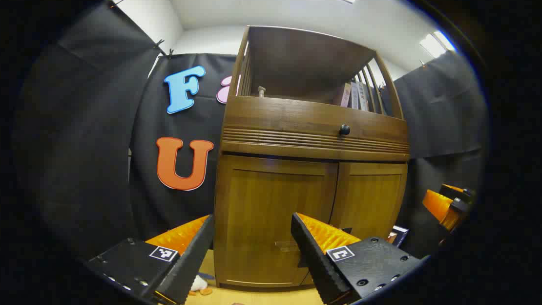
Which of the spot at (158,228) or the spot at (323,188) is the shorter distance from the camera?
the spot at (323,188)

In terms of distance from the camera, does the spot at (296,70) exceed the spot at (287,232)? True or false?
true

Distance from camera to the shut shoe cabinet @ (310,199): does it exceed 500 mm? True or false?
false

In three-dimensional space, how far apart are the shut shoe cabinet @ (310,199) and the spot at (158,228)?
781 mm

